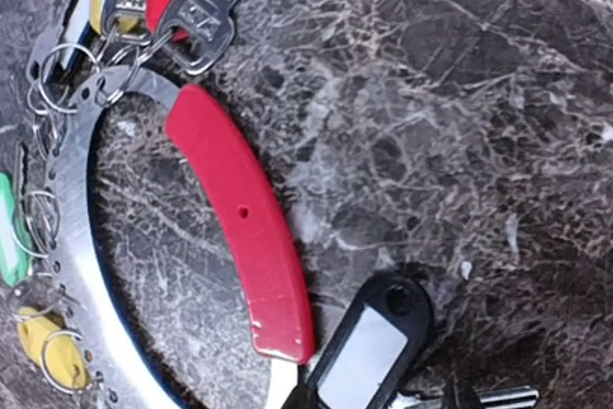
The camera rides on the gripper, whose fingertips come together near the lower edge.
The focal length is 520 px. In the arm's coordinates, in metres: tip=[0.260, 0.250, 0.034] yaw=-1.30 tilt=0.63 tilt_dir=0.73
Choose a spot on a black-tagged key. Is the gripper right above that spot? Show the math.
Black-tagged key: pixel (370, 352)
Where the gripper would land: (405, 377)
Gap right in the picture ≈ -0.009 m
Gap up in the picture ≈ 0.005 m
Picture right, in the arm's axes = (cos(yaw), sin(yaw)) = (cos(-1.30), sin(-1.30)) = (0.267, -0.964)
Picture up, in the arm's axes = (-sin(yaw), cos(yaw)) = (0.964, 0.267)
Move = gap right × picture right + gap up × picture up = -0.009 × (0.267, -0.964) + 0.005 × (0.964, 0.267) = (0.002, 0.010) m
Target = tip + move = (0.260, 0.250) + (0.002, 0.010) = (0.262, 0.260) m
Length of the move = √(0.002² + 0.010²) = 0.010 m
Lined up (within 0.02 m)? 0.010 < 0.02, so yes
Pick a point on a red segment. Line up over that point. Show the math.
Red segment: pixel (234, 219)
Where the gripper would land: (405, 377)
Gap right in the picture ≈ -0.046 m
Gap up in the picture ≈ 0.036 m
Picture right, in the arm's axes = (cos(yaw), sin(yaw)) = (cos(-1.30), sin(-1.30)) = (0.267, -0.964)
Picture up, in the arm's axes = (-sin(yaw), cos(yaw)) = (0.964, 0.267)
Move = gap right × picture right + gap up × picture up = -0.046 × (0.267, -0.964) + 0.036 × (0.964, 0.267) = (0.022, 0.054) m
Target = tip + move = (0.260, 0.250) + (0.022, 0.054) = (0.282, 0.304) m
Length of the move = √(0.022² + 0.054²) = 0.058 m
Lined up to begin with (within 0.02 m)? 0.058 ≥ 0.02, so no
